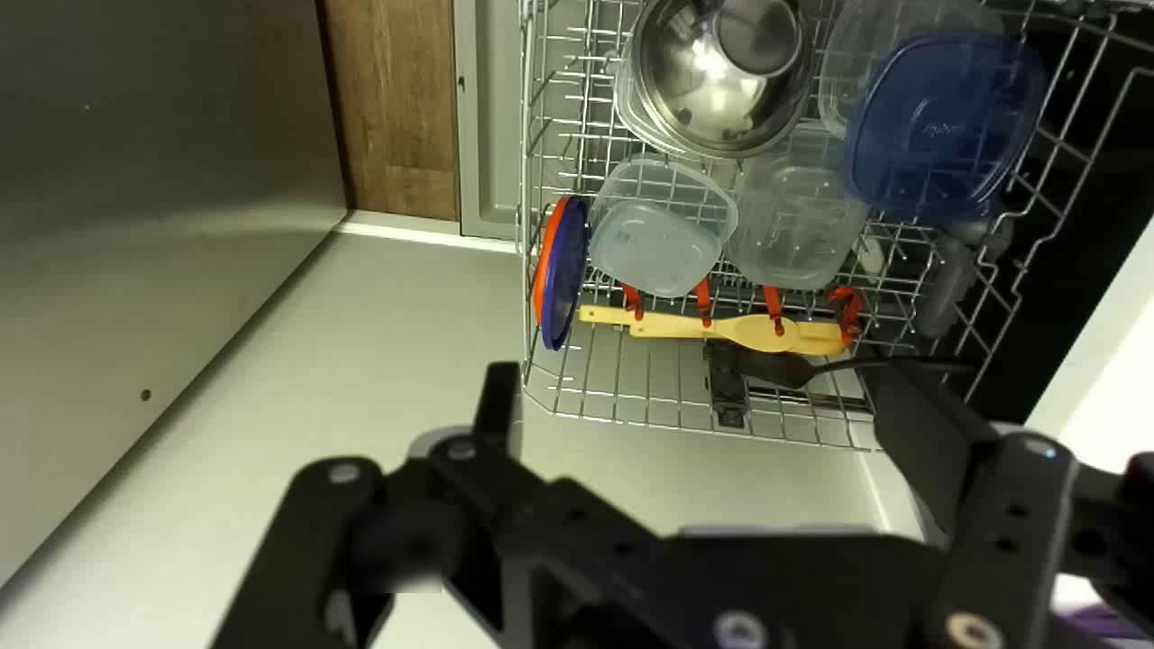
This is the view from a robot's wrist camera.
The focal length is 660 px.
| true width of the blue lid at (x=946, y=126) | 15.9 cm |
| viewer distance to the blue lid at (x=946, y=126) | 63.6 cm |
| the steel bowl at (x=721, y=77) z distance from camera | 65.3 cm |
| distance between the steel bowl at (x=721, y=77) and the blue lid at (x=946, y=126) | 21.9 cm |
